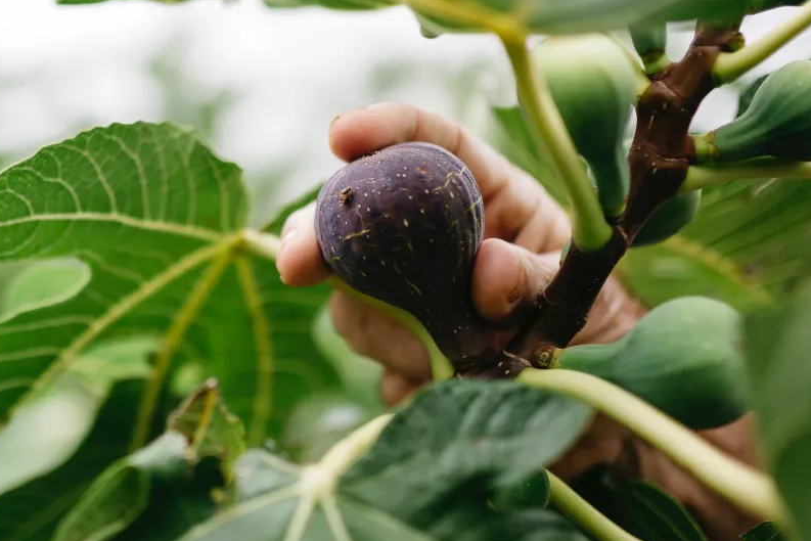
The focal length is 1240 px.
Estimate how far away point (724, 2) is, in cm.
26.7
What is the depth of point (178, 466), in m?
0.33
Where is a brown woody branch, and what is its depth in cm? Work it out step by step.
Position in the image: (645, 197)
Opposite edges: (511, 375), (727, 30)
Size in the image = sqrt((727 - 511)^2 + (375 - 30)^2) = 407 px
Real size: about 10.3 cm
Distance = focal length * real size / size in the image = 1240 * 10.3 / 407 = 31.4 cm
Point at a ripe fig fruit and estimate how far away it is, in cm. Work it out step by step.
Position in the image: (409, 237)
Opposite edges: (364, 158), (475, 358)
Size in the image = sqrt((475 - 364)^2 + (358 - 158)^2) = 229 px
Real size: about 6.0 cm
Distance = focal length * real size / size in the image = 1240 * 6.0 / 229 = 32.5 cm
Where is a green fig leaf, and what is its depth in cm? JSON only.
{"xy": [127, 292], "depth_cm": 42.8}
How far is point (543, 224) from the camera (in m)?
0.46
